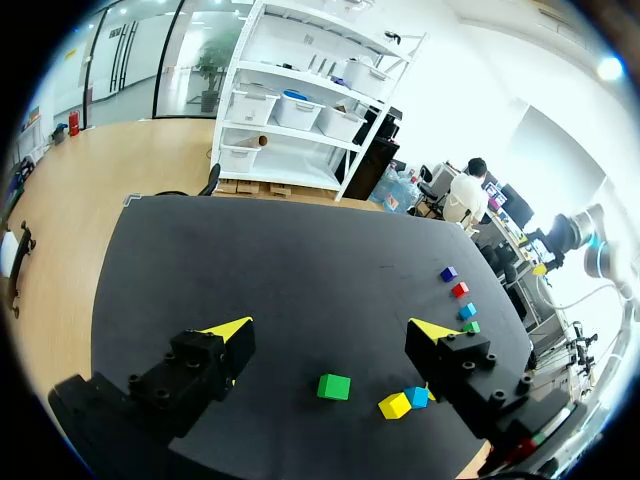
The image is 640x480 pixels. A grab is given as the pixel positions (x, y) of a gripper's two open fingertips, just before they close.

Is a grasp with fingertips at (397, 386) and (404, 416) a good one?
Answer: Yes

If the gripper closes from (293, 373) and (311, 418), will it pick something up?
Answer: No

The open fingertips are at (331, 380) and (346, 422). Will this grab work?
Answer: No

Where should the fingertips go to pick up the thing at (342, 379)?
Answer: [[309, 384], [349, 391]]

